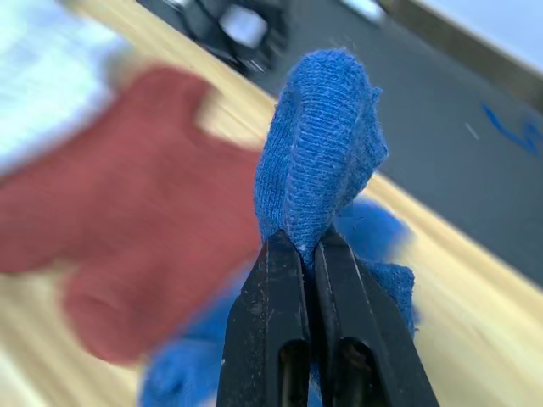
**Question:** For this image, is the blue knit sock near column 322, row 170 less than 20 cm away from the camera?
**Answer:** Yes

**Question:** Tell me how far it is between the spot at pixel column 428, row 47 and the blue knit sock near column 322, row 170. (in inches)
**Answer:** Approximately 42.2 in

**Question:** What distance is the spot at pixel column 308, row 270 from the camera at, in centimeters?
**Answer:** Approximately 8.1 cm

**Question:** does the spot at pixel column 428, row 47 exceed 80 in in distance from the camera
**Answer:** No

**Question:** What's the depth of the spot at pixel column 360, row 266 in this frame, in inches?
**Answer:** Approximately 2.9 in

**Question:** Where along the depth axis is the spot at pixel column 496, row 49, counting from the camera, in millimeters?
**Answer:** Approximately 854 mm

